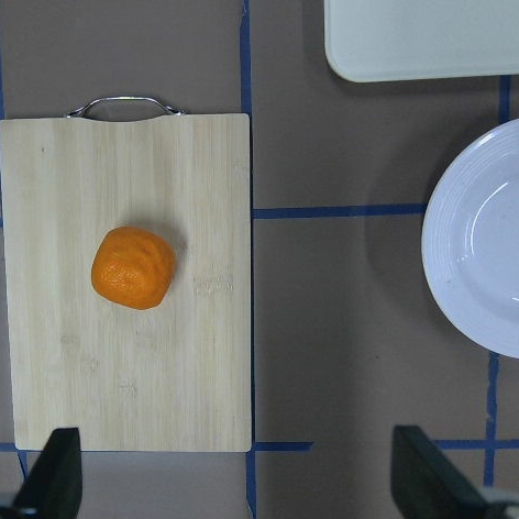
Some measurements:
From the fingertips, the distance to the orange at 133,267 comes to 11 inches.
